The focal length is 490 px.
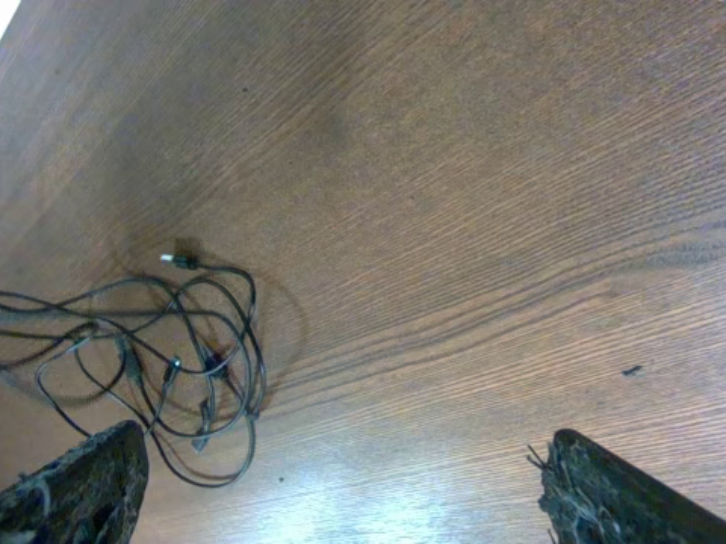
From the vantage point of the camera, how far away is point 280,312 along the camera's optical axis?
364 mm

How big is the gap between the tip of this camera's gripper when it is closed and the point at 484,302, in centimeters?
20.9

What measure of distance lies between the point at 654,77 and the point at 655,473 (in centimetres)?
20.5

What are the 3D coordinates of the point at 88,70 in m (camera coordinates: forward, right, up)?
(0.401, -0.229, 0.169)

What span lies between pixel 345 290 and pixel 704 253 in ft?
0.658

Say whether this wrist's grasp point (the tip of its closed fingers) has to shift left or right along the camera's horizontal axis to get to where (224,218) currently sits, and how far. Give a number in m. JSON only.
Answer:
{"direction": "left", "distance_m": 0.102}

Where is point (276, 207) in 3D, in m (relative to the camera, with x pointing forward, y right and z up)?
(0.343, -0.061, 0.045)

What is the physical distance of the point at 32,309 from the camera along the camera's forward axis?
53.2 cm

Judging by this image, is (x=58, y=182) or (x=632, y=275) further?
(x=58, y=182)

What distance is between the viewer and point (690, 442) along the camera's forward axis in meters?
0.256

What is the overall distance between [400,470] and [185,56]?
13.18 inches

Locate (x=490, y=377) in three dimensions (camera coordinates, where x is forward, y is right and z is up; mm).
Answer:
(299, 77, -64)

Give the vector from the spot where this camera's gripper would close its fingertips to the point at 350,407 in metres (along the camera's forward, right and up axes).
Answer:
(0.260, -0.007, -0.063)

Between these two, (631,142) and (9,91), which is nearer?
(631,142)

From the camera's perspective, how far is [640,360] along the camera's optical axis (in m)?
0.258

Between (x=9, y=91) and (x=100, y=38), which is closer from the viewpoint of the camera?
(x=100, y=38)

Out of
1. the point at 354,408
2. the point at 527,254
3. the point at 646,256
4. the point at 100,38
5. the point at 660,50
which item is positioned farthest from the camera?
the point at 100,38

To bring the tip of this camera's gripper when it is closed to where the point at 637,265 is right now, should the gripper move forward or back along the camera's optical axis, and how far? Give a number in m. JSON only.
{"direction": "forward", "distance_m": 0.153}

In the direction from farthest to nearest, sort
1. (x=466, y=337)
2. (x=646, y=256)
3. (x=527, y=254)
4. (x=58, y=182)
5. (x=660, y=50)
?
1. (x=58, y=182)
2. (x=466, y=337)
3. (x=527, y=254)
4. (x=646, y=256)
5. (x=660, y=50)

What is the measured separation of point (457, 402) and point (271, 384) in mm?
151

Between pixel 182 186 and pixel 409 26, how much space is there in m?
0.212

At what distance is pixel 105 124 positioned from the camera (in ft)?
1.333

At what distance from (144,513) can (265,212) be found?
389 millimetres

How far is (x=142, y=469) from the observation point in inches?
3.63

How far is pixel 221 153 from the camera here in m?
0.355

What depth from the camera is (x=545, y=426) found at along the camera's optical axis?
0.291m

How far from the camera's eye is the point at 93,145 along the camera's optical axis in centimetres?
42.0
